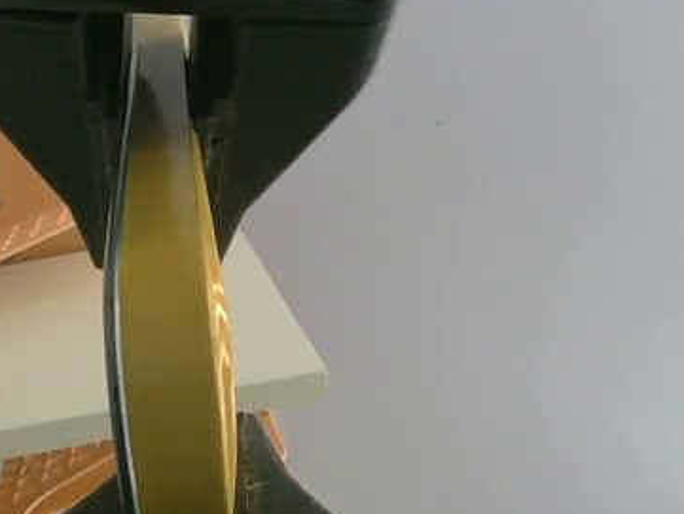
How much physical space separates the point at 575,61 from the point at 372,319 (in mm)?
273

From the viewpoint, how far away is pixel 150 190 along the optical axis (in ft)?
0.29

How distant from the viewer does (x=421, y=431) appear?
2.346ft

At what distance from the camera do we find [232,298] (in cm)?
49.3

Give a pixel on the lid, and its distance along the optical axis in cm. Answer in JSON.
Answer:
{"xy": [171, 289], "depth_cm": 7.5}

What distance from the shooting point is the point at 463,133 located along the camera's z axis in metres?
0.66

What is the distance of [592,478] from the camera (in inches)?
30.27

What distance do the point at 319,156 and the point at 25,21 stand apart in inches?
21.09

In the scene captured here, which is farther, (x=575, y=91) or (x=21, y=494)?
(x=575, y=91)

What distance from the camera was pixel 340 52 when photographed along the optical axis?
11.1 cm

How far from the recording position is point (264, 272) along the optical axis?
0.53 meters

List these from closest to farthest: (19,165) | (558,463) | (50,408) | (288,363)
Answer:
(50,408)
(288,363)
(19,165)
(558,463)

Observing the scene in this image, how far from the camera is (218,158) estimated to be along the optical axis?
0.13 meters

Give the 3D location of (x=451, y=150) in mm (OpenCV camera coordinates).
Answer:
(91, -88, 658)

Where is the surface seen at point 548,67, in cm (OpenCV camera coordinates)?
(16.8, -15.5, 65.9)

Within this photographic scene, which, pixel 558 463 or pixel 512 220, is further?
pixel 558 463

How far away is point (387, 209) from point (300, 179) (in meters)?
0.08

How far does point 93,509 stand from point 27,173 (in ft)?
1.73
